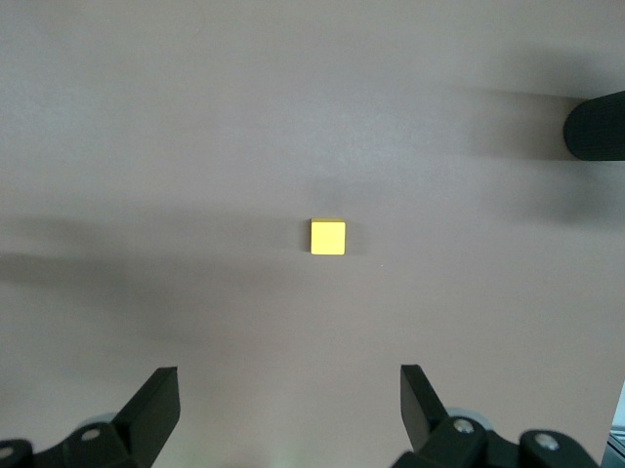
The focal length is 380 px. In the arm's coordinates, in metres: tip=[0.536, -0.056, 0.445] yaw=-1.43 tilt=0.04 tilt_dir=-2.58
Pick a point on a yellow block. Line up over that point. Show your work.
Yellow block: pixel (327, 237)
Spot straight below the gripper: (300, 230)
Error right in the picture ≈ 0.040 m
Error up in the picture ≈ -0.005 m
Picture right, in the arm's axes = (cos(yaw), sin(yaw)) = (cos(-1.43), sin(-1.43)) = (0.140, -0.990)
Picture up, in the arm's axes = (-sin(yaw), cos(yaw)) = (0.990, 0.140)
Move = error right × picture right + error up × picture up = 0.040 × (0.140, -0.990) + (-0.005) × (0.990, 0.140) = (0.001, -0.040) m
Goal = tip + move = (0.536, -0.056) + (0.001, -0.040) = (0.537, -0.096) m
Length of the move = √(0.001² + (-0.040)²) = 0.040 m
Lined up before moving (within 0.02 m)? 0.040 ≥ 0.02, so no
